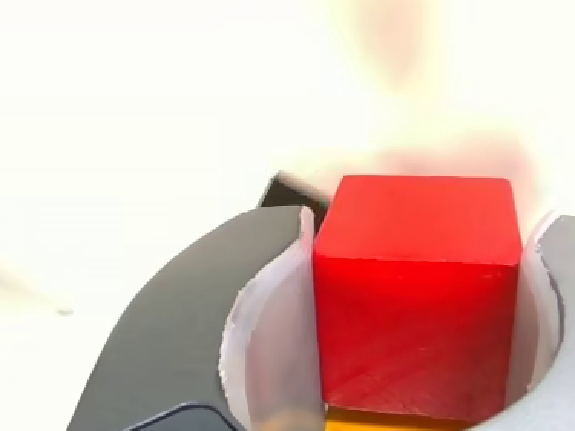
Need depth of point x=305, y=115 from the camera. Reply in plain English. Roughly 0.198 m from the viewpoint.
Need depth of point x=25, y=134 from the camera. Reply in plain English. Roughly 0.222 m from the viewpoint.
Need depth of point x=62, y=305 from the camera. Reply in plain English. Roughly 0.264 m from the viewpoint.
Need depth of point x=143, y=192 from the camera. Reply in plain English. Roughly 0.226 m from the viewpoint.
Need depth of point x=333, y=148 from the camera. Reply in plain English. Roughly 0.202 m from the viewpoint.
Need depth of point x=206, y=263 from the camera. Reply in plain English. Roughly 0.100 m from the viewpoint.
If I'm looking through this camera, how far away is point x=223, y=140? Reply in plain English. 0.208 m or so.
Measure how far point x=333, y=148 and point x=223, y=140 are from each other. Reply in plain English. Roughly 0.038 m.
